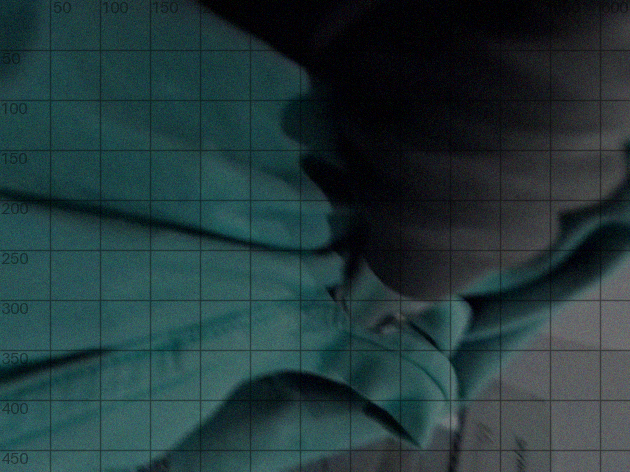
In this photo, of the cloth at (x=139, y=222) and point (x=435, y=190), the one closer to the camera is the cloth at (x=139, y=222).
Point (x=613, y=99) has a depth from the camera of 64 millimeters.
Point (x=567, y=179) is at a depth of 90 millimeters.
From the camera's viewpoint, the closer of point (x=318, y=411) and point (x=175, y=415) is point (x=175, y=415).
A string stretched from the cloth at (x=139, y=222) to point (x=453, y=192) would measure 96 millimeters.
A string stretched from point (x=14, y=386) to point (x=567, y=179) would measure 135 millimeters.
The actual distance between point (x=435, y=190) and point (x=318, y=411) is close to 99 millimeters.
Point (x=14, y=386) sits 55 millimeters from the camera.
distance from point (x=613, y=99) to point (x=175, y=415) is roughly 118 millimeters
